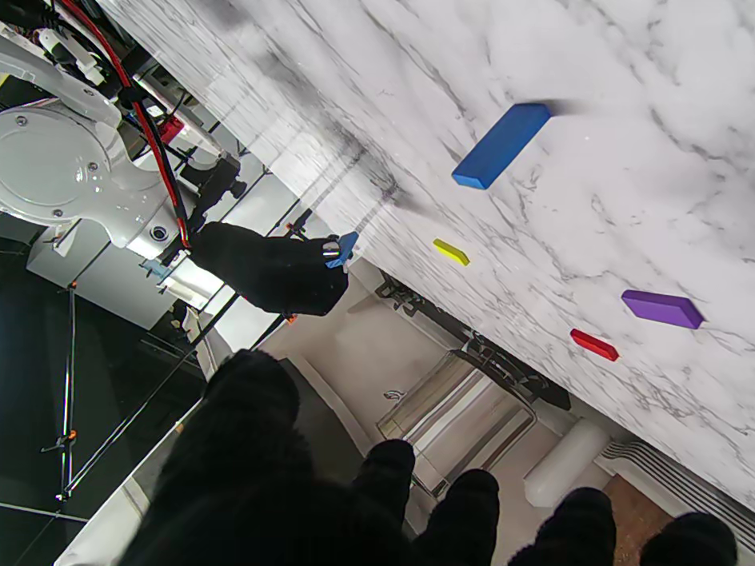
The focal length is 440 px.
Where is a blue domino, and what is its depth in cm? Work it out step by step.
Location: (501, 145)
Opposite edges: (464, 185), (538, 103)
Span in pixels = √((538 − 464)² + (185 − 103)²) = 110 px
Physical span ≈ 4.6 cm
Distance from the camera = focal length × physical span ÷ span in pixels = 440 × 4.6 ÷ 110 = 18.4 cm
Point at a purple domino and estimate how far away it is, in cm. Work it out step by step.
Location: (653, 306)
Opposite edges: (622, 299), (701, 316)
Span in pixels = √((701 − 622)² + (316 − 299)²) = 81 px
Physical span ≈ 4.4 cm
Distance from the camera = focal length × physical span ÷ span in pixels = 440 × 4.4 ÷ 81 = 23.9 cm
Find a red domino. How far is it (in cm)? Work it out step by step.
Location: (589, 342)
Opposite edges: (570, 333), (618, 356)
Span in pixels = √((618 − 570)² + (356 − 333)²) = 53 px
Physical span ≈ 4.7 cm
Distance from the camera = focal length × physical span ÷ span in pixels = 440 × 4.7 ÷ 53 = 39.0 cm
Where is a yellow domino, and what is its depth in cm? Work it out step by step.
Location: (455, 254)
Opposite edges: (433, 240), (469, 262)
Span in pixels = √((469 − 433)² + (262 − 240)²) = 42 px
Physical span ≈ 4.7 cm
Distance from the camera = focal length × physical span ÷ span in pixels = 440 × 4.7 ÷ 42 = 49.2 cm
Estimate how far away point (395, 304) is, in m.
1.113
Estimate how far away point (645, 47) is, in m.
0.129
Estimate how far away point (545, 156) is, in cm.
21.1
